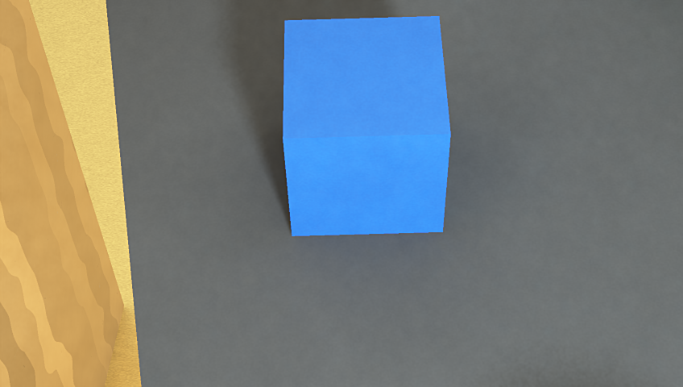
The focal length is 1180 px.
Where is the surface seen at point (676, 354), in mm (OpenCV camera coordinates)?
(90, 43, 317)

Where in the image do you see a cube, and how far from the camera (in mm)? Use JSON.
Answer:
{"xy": [365, 126], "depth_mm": 310}

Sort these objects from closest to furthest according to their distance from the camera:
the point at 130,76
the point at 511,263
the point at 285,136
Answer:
the point at 285,136, the point at 511,263, the point at 130,76

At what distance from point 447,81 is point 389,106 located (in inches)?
2.73

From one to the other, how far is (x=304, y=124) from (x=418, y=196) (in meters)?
0.041

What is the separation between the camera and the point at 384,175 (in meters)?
0.321

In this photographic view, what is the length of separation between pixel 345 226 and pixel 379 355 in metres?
0.041

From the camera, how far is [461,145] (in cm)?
36.2

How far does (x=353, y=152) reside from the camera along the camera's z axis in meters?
0.313

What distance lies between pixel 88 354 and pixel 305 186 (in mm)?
1010

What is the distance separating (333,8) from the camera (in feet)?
1.313

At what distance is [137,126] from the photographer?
14.56 inches

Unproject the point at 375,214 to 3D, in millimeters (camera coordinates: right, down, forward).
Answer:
(10, 6, 335)

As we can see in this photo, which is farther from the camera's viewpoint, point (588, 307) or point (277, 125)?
point (277, 125)

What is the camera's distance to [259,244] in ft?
1.120

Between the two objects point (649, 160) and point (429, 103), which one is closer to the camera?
point (429, 103)

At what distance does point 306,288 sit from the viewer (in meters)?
0.332

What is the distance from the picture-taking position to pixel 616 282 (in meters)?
0.331
